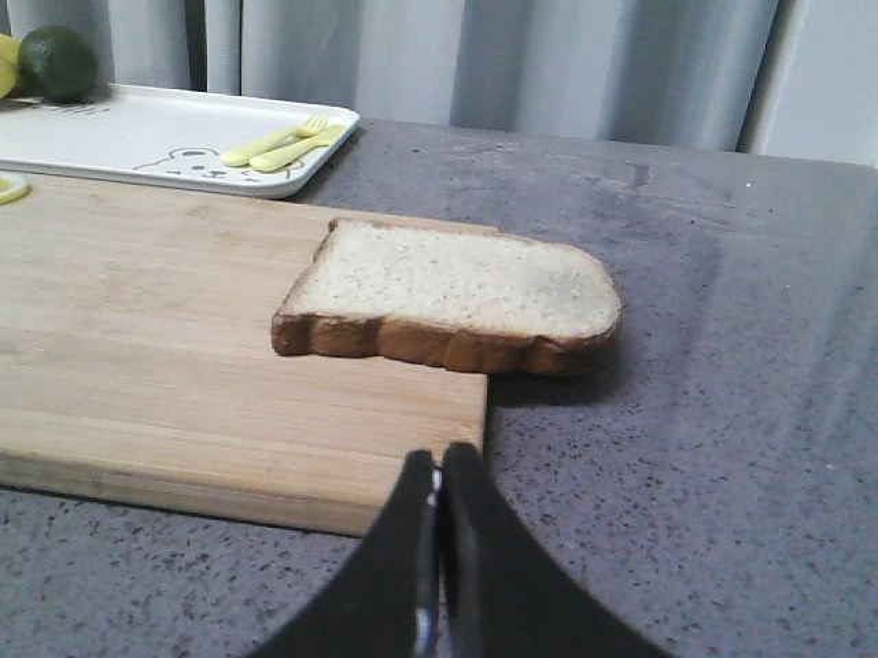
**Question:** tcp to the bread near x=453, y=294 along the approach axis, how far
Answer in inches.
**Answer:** The bread near x=453, y=294: 6.8in.

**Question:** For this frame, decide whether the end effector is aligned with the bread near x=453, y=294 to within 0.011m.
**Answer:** no

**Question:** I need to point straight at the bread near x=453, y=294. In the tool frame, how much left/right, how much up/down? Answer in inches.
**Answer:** It's 0.1in right and 0.9in down in the gripper's frame.

